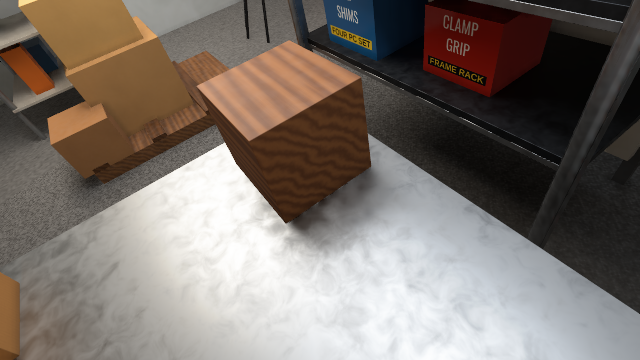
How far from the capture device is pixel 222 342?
0.796m

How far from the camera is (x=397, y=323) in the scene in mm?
750

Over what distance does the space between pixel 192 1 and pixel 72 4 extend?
9.196 feet

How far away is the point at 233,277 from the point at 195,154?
6.729 feet

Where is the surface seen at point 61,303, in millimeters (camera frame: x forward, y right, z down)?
(957, -727, 347)

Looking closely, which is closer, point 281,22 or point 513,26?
point 513,26

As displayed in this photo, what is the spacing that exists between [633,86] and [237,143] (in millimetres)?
1469

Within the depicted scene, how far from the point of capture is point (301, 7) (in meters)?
1.986

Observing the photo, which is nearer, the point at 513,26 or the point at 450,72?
the point at 513,26

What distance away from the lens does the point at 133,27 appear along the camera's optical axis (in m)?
2.585

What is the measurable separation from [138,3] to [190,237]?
15.294 feet

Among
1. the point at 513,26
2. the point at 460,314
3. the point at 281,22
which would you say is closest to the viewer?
the point at 460,314

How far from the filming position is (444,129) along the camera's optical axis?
94.30 inches

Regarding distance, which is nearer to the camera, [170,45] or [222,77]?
[222,77]

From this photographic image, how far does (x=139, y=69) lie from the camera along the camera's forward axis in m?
2.672

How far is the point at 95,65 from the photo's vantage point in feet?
8.183

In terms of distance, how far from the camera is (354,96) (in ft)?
2.891

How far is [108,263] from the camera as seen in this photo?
3.359 ft

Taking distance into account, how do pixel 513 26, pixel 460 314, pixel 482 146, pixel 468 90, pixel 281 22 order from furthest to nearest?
pixel 281 22 > pixel 482 146 > pixel 468 90 > pixel 513 26 > pixel 460 314

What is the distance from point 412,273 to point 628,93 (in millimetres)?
1156

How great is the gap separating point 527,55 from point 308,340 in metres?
1.380

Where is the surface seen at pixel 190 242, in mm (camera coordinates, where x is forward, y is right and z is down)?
(1019, -387, 187)

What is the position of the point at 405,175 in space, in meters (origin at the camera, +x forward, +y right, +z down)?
(1.037, 0.260, -0.014)
